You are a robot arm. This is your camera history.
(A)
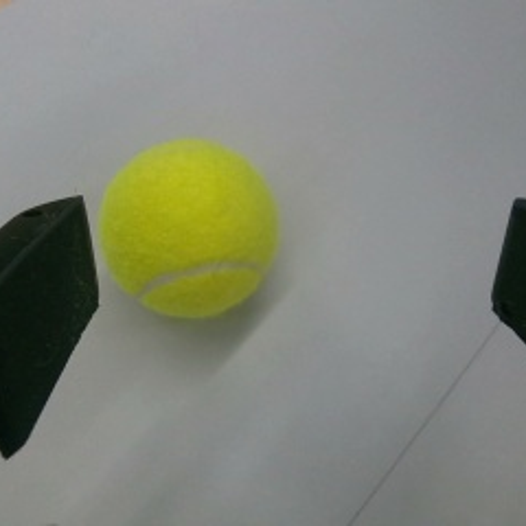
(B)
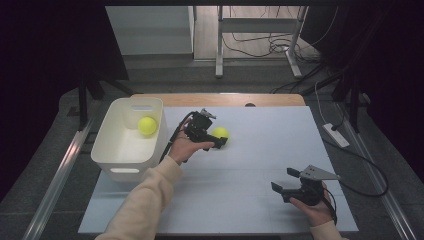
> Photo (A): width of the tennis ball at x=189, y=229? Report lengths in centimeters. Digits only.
6.2
